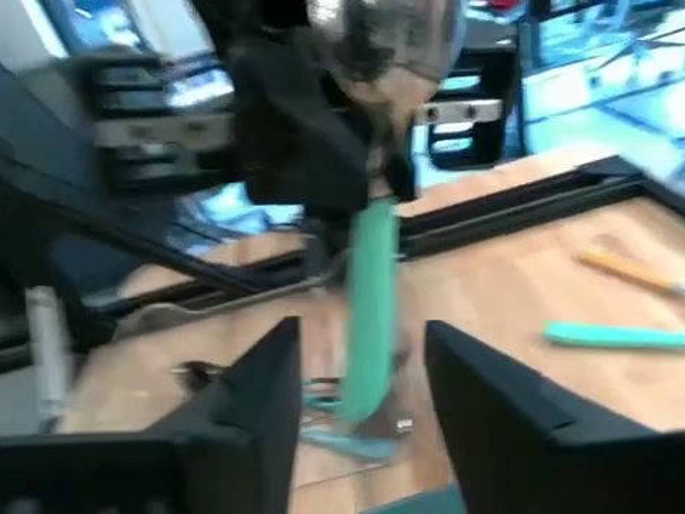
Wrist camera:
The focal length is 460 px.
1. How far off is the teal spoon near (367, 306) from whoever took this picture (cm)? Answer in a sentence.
The camera sees the teal spoon near (367, 306) at a depth of 15.7 cm.
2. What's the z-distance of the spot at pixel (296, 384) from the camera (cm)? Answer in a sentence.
The spot at pixel (296, 384) lies at roughly 8.7 cm from the camera.
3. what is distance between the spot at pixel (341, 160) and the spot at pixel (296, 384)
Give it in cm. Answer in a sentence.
The spot at pixel (341, 160) and the spot at pixel (296, 384) are 7.7 cm apart.
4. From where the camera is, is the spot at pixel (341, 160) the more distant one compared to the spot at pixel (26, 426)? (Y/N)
N
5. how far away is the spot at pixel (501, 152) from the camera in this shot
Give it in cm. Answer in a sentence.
The camera is separated from the spot at pixel (501, 152) by 22.7 cm.
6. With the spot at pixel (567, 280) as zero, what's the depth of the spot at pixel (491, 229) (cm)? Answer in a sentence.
Along the optical axis, the spot at pixel (491, 229) is offset behind the spot at pixel (567, 280) by 9.4 cm.
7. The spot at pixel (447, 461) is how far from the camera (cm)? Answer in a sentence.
The spot at pixel (447, 461) has a depth from the camera of 35.7 cm.
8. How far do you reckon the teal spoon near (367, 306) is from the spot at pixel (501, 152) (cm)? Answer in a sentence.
Going straight from the teal spoon near (367, 306) to the spot at pixel (501, 152) covers 12.0 cm.
